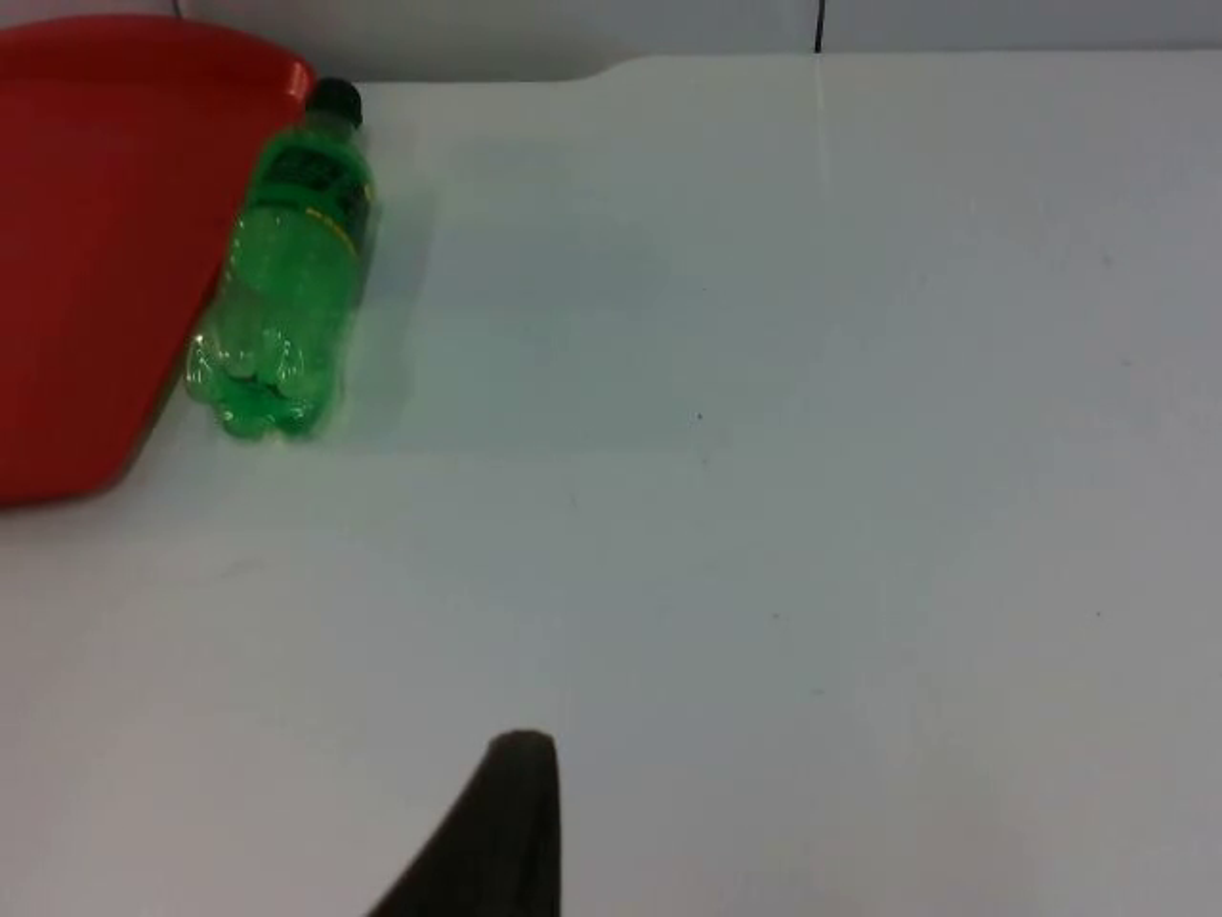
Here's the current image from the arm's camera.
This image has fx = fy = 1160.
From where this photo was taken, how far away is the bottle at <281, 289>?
Its depth is about 53 cm.
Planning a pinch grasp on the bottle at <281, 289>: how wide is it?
Looks like 6 cm.
